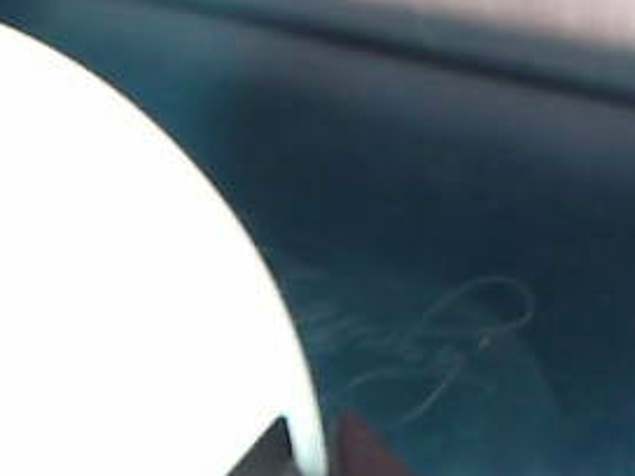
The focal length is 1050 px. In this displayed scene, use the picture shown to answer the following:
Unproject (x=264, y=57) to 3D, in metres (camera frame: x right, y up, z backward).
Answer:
(-0.014, 0.047, -0.271)

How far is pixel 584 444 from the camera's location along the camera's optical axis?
23.4 centimetres

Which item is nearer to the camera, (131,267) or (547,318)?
(131,267)

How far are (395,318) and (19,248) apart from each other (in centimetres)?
11.2

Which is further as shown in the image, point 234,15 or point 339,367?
point 234,15

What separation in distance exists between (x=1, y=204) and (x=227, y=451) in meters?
0.049

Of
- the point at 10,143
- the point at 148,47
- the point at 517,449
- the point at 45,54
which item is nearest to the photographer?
the point at 45,54

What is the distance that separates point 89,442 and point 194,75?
13.5 cm

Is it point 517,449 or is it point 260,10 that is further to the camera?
point 260,10

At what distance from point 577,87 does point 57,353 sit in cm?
14.0

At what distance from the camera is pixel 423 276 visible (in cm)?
25.0

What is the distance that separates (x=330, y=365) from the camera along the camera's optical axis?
0.253 metres

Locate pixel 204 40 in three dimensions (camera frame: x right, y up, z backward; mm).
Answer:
(-30, 52, -277)

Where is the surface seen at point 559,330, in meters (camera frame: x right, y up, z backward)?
(0.054, -0.021, -0.239)

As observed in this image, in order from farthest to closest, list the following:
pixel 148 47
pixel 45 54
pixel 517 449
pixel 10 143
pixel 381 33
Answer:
pixel 148 47 → pixel 381 33 → pixel 517 449 → pixel 10 143 → pixel 45 54

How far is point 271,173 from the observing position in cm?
26.5

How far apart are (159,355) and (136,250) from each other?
0.016m

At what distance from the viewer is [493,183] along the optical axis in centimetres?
24.8

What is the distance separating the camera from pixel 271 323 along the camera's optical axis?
0.367ft

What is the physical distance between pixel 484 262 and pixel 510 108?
3.7 centimetres

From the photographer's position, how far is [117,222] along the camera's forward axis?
156 mm

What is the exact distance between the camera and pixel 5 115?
14.2 cm

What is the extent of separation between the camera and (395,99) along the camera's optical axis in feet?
0.848
